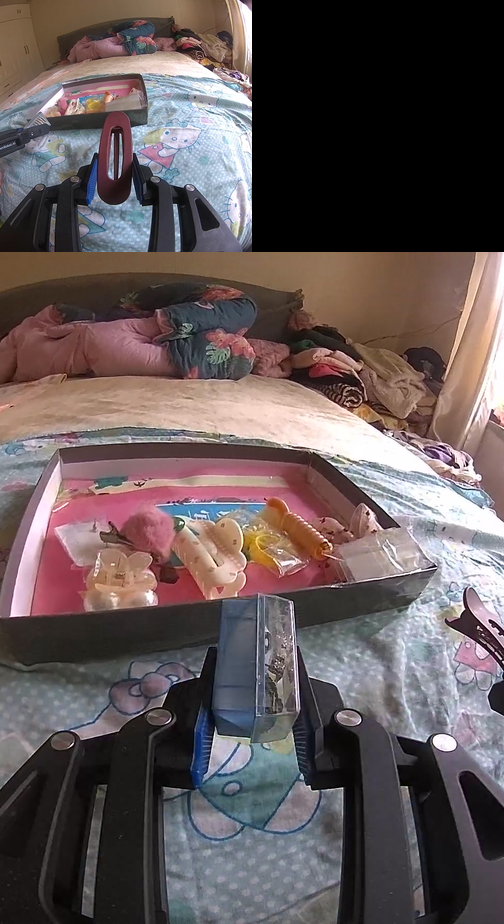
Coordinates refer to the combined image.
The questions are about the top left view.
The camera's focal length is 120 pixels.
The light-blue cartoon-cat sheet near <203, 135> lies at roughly 0.174 m from the camera.
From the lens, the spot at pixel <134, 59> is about 0.845 m away.
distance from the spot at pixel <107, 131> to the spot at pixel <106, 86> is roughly 0.306 m
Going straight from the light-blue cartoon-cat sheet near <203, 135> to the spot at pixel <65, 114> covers 0.280 m.
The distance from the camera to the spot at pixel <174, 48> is 1.301 m.
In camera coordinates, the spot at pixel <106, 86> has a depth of 0.394 m.
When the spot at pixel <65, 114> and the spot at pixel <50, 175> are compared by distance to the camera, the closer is the spot at pixel <50, 175>.
